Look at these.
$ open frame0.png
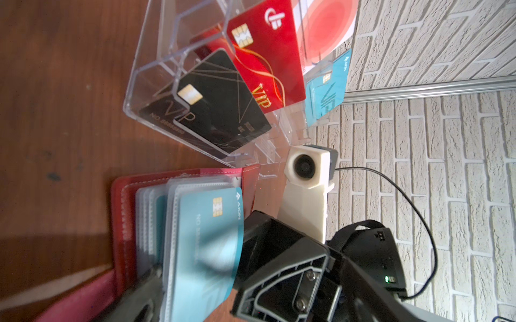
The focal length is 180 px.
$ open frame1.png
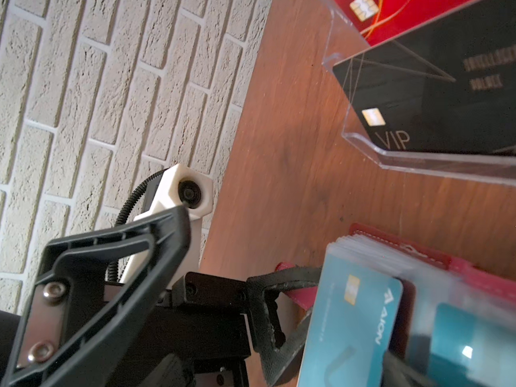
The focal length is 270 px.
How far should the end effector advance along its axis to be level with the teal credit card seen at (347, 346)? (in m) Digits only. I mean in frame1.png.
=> 0.015
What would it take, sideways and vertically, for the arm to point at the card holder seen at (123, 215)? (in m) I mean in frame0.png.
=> 0.063 to the left; 0.029 up
